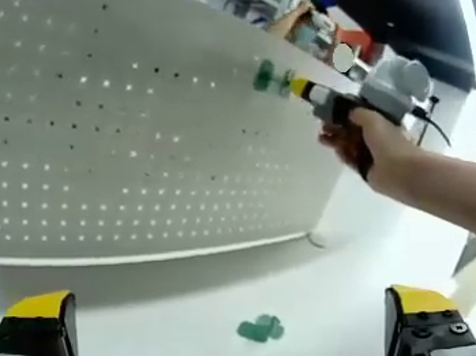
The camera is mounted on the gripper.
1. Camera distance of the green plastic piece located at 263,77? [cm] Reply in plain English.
Looks like 38.9 centimeters.
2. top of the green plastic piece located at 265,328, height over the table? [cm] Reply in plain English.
It reaches 1.5 centimeters.
